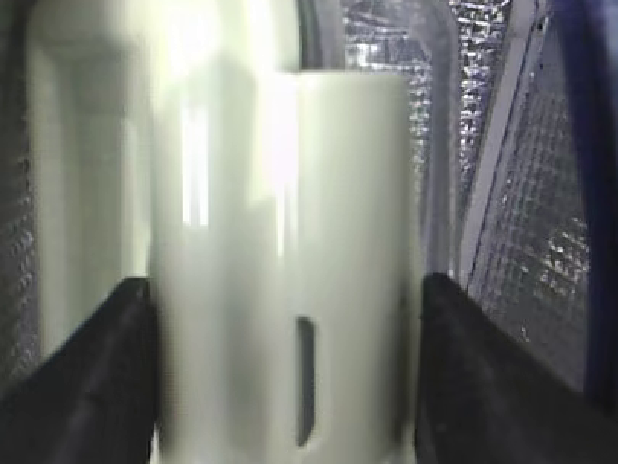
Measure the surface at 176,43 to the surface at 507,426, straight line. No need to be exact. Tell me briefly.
Estimated: 6 centimetres.
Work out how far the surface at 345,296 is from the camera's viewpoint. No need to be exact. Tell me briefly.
Maybe 9 centimetres.
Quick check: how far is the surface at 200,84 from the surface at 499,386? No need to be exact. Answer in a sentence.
My estimate is 5 centimetres.
